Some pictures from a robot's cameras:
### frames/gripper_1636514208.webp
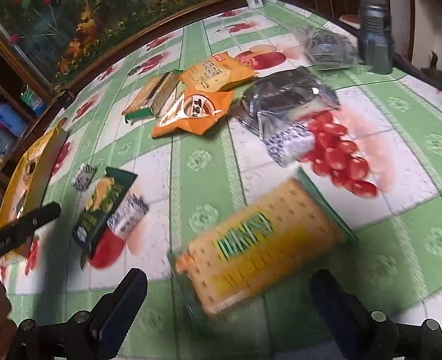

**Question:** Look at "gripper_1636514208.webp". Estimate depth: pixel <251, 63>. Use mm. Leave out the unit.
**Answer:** 263

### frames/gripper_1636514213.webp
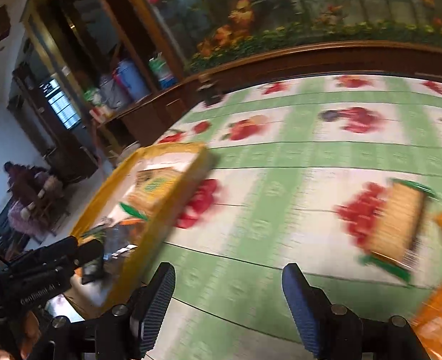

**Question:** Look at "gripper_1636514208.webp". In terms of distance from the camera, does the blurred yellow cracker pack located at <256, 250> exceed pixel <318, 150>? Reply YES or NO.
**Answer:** NO

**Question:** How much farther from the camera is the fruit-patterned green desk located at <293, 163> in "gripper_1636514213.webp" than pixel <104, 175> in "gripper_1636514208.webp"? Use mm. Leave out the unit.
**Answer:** 49

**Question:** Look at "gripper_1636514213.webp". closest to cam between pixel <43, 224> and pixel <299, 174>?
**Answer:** pixel <299, 174>

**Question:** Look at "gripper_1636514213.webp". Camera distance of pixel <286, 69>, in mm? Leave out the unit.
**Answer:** 1065

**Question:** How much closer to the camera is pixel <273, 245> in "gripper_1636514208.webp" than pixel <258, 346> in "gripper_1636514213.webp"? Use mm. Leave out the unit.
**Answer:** 21

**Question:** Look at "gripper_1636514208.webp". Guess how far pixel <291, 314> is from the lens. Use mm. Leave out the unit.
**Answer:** 101

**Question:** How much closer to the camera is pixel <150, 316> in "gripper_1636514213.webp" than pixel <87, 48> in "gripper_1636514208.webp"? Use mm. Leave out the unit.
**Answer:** 960

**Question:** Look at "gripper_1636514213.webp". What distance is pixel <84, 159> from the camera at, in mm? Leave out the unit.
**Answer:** 3277

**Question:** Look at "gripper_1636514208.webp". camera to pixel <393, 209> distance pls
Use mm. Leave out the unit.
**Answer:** 110

